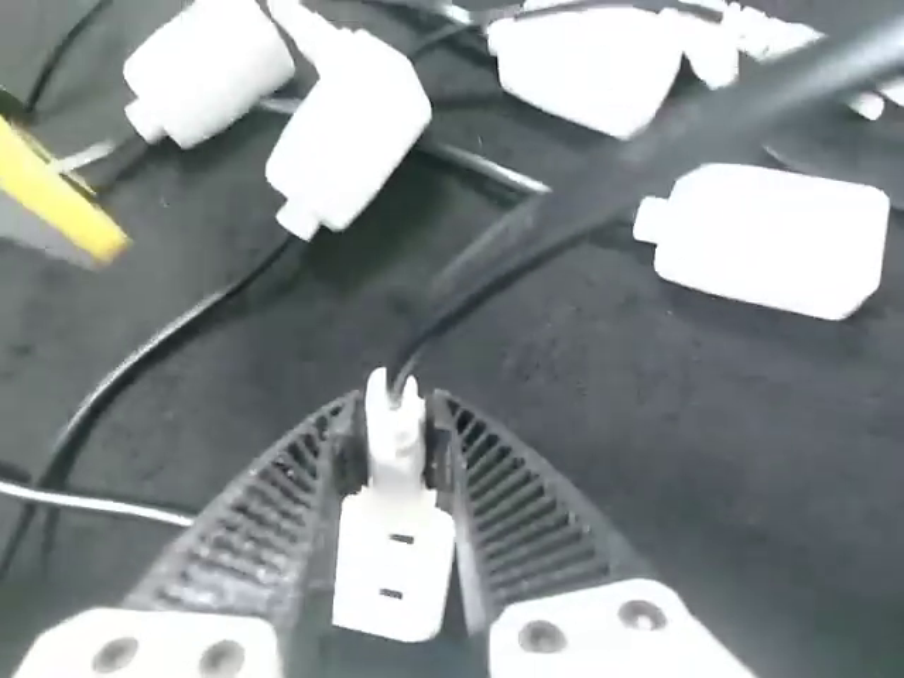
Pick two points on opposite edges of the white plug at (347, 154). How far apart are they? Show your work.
Actual size ≈ 5.7 cm
Edge pixels: (346, 226), (351, 31)
Size in the image = √((351 − 346)² + (226 − 31)²) = 195 px
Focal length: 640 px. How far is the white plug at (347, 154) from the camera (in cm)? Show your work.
Depth = focal length × actual size ÷ size in the image = 640 × 5.7 ÷ 195 = 18.7 cm
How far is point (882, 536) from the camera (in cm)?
15.0
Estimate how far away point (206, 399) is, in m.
0.197
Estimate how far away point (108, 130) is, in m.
0.247
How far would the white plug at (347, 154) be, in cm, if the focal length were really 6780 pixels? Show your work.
Depth = focal length × actual size ÷ size in the image = 6780 × 5.7 ÷ 195 = 198.2 cm
